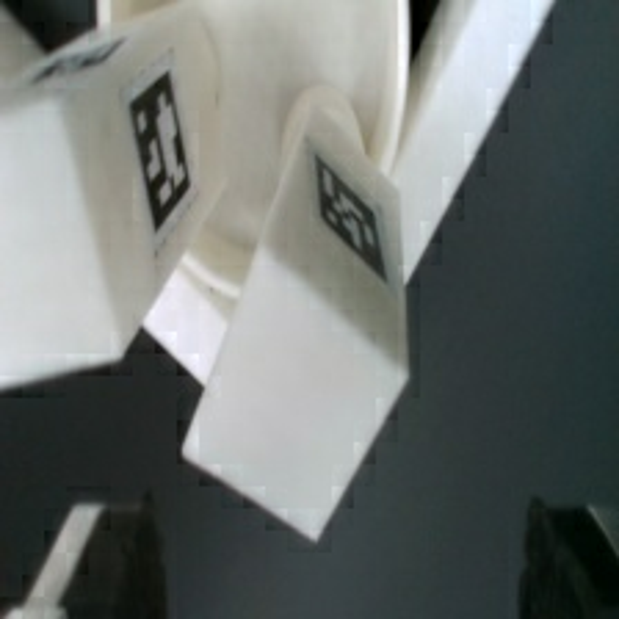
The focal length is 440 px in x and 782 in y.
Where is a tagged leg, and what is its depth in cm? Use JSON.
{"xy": [291, 374], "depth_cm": 8.9}
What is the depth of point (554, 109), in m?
0.180
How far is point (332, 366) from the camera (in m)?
0.088
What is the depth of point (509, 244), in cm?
19.6
